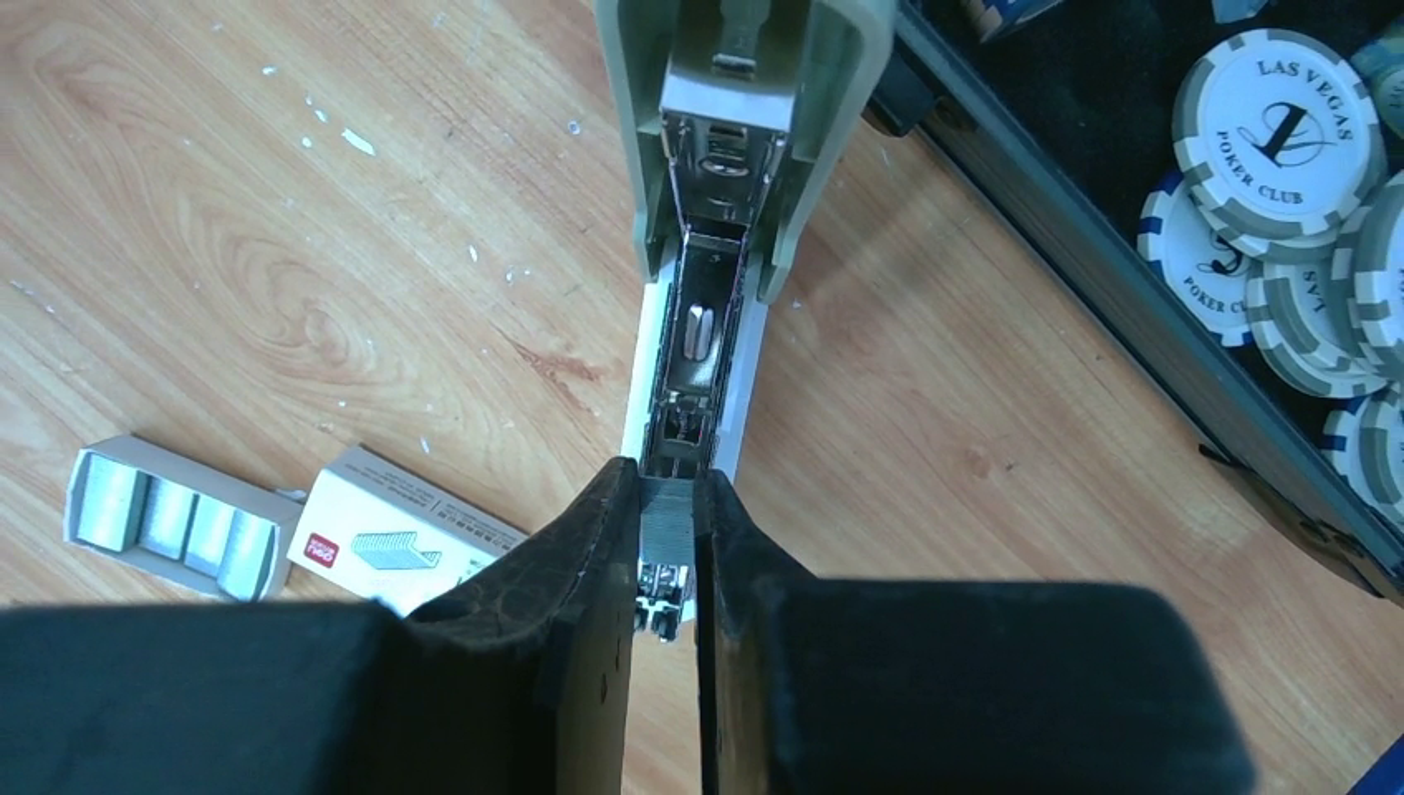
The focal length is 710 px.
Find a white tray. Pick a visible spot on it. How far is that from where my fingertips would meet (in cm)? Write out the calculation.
Where the fingertips would meet: at (666, 479), depth ≈ 14.9 cm
White tray: at (174, 517), depth ≈ 19.5 cm
Forward = object depth − fingertip depth = 19.5 − 14.9 = 4.6 cm
Right of the fingertips ≈ -13.8 cm
Down from the fingertips ≈ 1.6 cm
Distance = √(forward² + right² + down²) = √(4.6² + (-13.8)² + 1.6²) = 14.6 cm
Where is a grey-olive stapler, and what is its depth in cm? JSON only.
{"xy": [742, 116], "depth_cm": 6.9}
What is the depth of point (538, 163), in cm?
17.3
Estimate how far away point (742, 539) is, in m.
0.100
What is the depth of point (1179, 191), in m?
0.138
